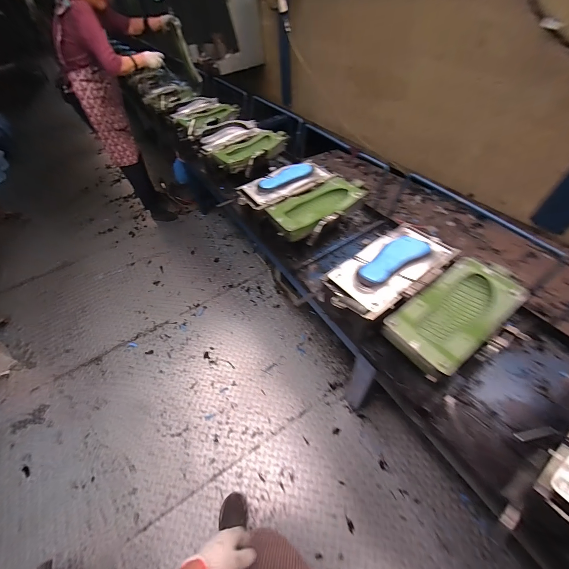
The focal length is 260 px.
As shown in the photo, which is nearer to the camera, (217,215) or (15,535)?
(15,535)

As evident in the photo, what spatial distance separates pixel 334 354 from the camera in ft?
4.940

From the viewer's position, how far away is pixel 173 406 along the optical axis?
1.356 metres

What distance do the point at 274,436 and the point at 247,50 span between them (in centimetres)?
268.2

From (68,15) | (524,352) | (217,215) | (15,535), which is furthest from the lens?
(217,215)

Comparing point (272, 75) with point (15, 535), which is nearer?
point (15, 535)

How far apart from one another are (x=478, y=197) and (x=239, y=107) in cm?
149.8

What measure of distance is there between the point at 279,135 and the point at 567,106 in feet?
3.767

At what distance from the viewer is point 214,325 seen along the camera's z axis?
5.498 ft

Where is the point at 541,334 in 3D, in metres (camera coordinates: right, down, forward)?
(0.780, 0.151, 0.804)

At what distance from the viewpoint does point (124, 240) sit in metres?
2.226

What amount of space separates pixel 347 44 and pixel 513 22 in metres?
0.792

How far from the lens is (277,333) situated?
1615 mm

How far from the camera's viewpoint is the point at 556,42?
0.884 meters

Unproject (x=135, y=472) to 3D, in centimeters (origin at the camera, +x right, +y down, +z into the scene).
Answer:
(-66.9, 84.3, 118.8)

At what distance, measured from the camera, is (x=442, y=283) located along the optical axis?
75.5cm

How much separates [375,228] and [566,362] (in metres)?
0.716

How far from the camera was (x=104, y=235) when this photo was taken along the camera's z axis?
2231mm

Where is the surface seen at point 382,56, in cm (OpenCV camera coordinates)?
(51.2, -118.4, 137.7)

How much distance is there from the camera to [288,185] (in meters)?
1.098

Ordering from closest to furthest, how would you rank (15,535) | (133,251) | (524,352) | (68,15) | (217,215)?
(524,352) < (15,535) < (68,15) < (133,251) < (217,215)

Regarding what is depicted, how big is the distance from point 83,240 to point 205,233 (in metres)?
0.990

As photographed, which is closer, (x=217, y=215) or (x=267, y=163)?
(x=267, y=163)
